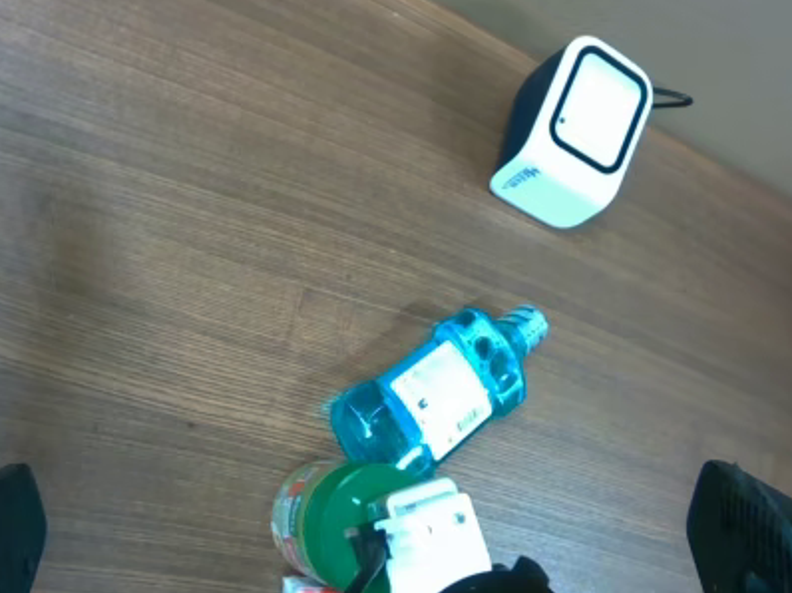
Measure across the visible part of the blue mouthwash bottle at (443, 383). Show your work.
True size ≈ 6.6 cm
Edge pixels: (418, 348), (477, 429)
Size in the image = √((477 − 418)² + (429 − 348)²) = 100 px
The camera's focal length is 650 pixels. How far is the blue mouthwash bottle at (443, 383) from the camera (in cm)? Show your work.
Distance from the camera = focal length × true size / size in the image = 650 × 6.6 / 100 = 42.9 cm
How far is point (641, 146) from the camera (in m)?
0.62
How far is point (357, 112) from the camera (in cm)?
48.9
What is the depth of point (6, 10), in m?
0.40
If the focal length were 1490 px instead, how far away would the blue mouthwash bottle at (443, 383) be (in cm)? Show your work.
Distance from the camera = focal length × true size / size in the image = 1490 × 6.6 / 100 = 98.3 cm
